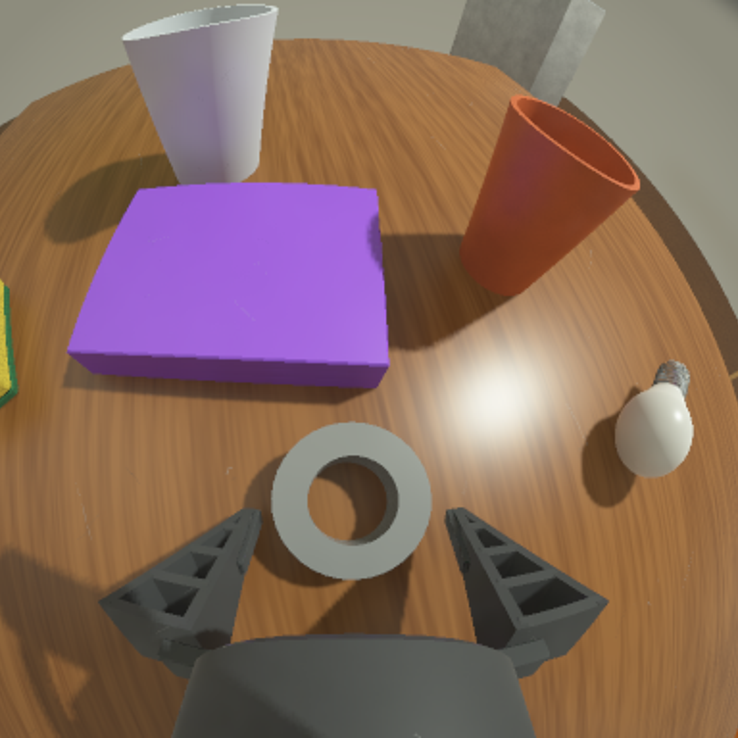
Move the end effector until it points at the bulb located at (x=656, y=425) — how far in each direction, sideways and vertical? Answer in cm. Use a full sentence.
Centering the claw on the bulb located at (x=656, y=425) means moving it 14.6 cm right and 2.3 cm up.
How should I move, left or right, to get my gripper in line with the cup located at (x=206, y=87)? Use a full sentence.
Compared with the jaws, the cup located at (x=206, y=87) is off to the left.
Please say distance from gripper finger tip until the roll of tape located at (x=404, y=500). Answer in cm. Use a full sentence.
The roll of tape located at (x=404, y=500) sits 1.9 cm from the gripper's fingertips.
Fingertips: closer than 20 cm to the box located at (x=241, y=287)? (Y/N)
Y
